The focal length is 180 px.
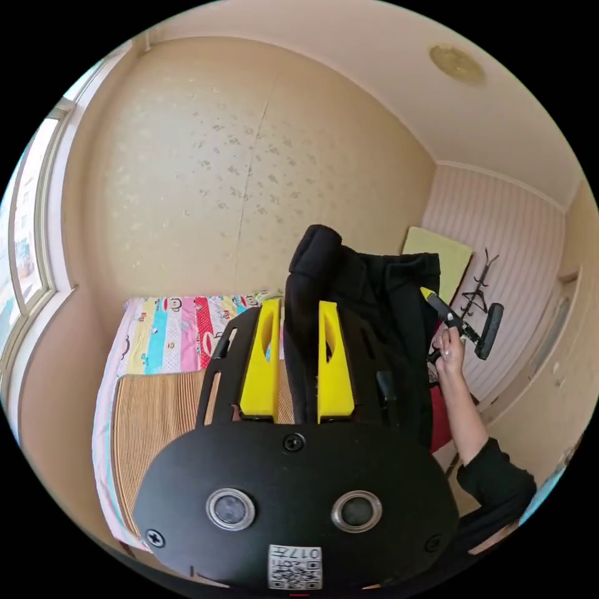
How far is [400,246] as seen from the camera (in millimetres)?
2396

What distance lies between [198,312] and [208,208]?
0.81 metres

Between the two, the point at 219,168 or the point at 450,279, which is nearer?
the point at 219,168

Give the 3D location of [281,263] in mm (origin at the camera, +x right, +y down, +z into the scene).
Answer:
(-206, -410, 1692)

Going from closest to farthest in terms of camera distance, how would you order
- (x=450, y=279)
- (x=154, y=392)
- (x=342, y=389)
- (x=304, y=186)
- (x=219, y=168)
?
(x=342, y=389) → (x=154, y=392) → (x=219, y=168) → (x=304, y=186) → (x=450, y=279)

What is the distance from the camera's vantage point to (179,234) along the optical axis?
109.9 cm

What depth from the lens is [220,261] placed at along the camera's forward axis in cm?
139.2

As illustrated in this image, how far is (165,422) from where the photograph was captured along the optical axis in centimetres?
56.1

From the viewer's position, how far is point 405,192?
1.87 metres

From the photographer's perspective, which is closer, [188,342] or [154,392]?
[154,392]

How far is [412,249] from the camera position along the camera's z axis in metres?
2.25

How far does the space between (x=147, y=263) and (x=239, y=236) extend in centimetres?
81.8

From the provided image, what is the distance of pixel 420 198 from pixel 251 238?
2571 mm

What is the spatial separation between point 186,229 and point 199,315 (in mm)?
677

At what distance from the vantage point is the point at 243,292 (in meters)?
1.65

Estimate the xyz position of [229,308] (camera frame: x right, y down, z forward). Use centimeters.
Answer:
(-61.6, 2.5, 141.8)

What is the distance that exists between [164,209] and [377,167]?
2104 mm

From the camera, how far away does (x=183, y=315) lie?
1.18 meters

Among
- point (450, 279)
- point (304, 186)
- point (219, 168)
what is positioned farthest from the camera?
point (450, 279)

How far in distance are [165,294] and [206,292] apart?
385mm

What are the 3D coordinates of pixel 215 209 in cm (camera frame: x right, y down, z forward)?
(-66.9, -73.3, 114.2)

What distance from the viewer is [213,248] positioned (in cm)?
129.9
